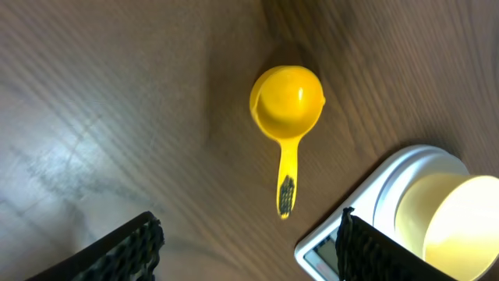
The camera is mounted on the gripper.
Is it a move to the right to line the TCP up with the scale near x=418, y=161? Answer yes or no. Answer: yes
does the gripper need to shift left to line up with the yellow measuring spoon
Answer yes or no. Answer: no
What forward advance puts the fingertips level with the scale? In mm, please. No need to be exact. Use a full sentence. Answer: In the pointing direction, the distance still to close between the jaws and the scale is 165 mm.
What advance is still needed to bring the fingertips level with the yellow measuring spoon? In mm, please. No need to be exact. Use a full sentence. Answer: The approach depth from the fingertips to the yellow measuring spoon is about 158 mm.
